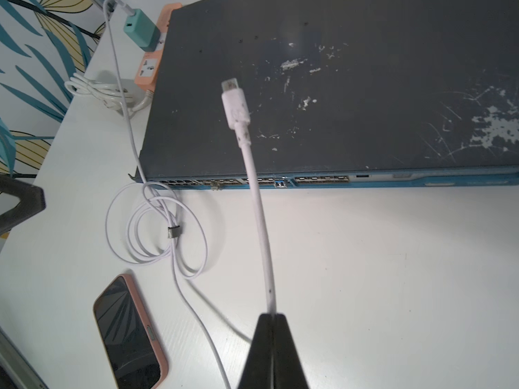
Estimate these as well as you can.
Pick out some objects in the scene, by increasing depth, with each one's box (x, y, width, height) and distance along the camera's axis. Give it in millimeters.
teal charger adapter: [124, 9, 36, 43]; 384 mm
orange power strip: [135, 3, 47, 89]; 410 mm

